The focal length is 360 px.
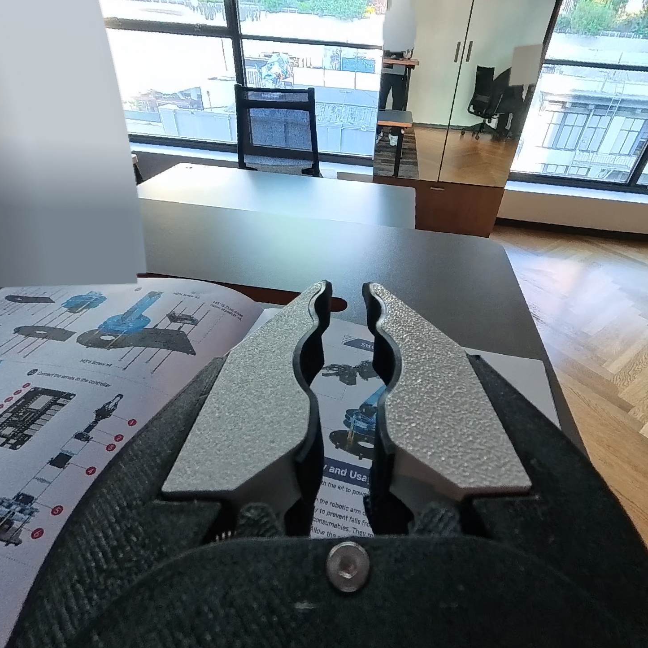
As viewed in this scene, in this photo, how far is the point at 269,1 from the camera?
2650mm

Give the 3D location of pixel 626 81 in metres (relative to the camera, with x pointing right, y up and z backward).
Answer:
(2.230, 1.791, -2.418)

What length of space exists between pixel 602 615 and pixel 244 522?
0.051 meters

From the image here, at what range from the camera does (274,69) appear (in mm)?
2922

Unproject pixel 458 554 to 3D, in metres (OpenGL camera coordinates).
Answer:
(0.020, -0.033, -0.051)

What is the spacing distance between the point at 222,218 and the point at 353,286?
7.87 inches

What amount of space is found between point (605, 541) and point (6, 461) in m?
0.230

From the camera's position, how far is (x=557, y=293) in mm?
2190

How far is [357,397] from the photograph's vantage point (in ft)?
0.722

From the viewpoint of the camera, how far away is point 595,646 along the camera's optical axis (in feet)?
0.136

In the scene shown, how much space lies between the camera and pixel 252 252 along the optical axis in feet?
1.197

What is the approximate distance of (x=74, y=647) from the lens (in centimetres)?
4.7

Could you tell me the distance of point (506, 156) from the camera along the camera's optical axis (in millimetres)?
2322

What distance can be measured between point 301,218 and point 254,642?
0.421 metres

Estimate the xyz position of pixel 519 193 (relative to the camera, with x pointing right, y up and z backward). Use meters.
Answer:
(1.600, 1.067, -2.780)

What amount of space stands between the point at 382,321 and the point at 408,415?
3.6 centimetres

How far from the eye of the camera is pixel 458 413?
77 mm
